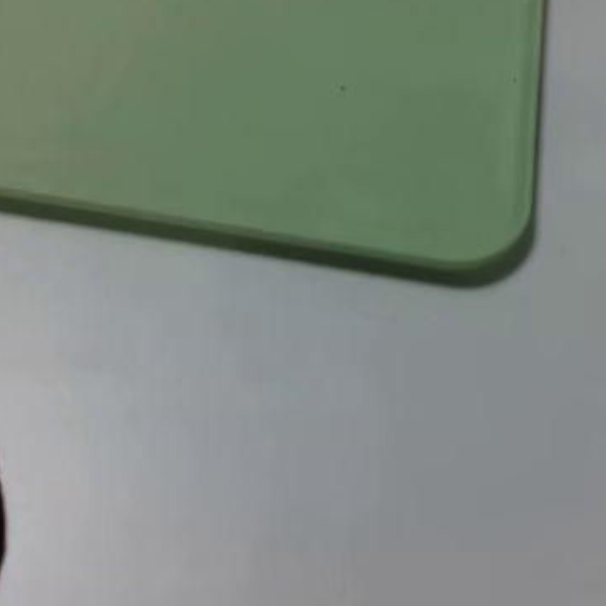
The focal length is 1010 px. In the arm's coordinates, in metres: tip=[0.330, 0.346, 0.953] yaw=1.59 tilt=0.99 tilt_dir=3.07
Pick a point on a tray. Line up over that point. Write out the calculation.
Tray: at (223, 20)
Where the gripper would land: below the picture
Gap right in the picture ≈ -0.042 m
Gap up in the picture ≈ 0.285 m
Picture right, in the arm's axes = (cos(yaw), sin(yaw)) = (cos(1.59), sin(1.59)) = (-0.019, 1.000)
Picture up, in the arm's axes = (-sin(yaw), cos(yaw)) = (-1.000, -0.019)
Move = gap right × picture right + gap up × picture up = -0.042 × (-0.019, 1.000) + 0.285 × (-1.000, -0.019) = (-0.284, -0.047) m
Target = tip + move = (0.330, 0.346) + (-0.284, -0.047) = (0.046, 0.299) m
Distance to move = √((-0.284)² + (-0.047)²) = 0.288 m
Already lined up (within 0.02 m)? 0.288 ≥ 0.02, so no
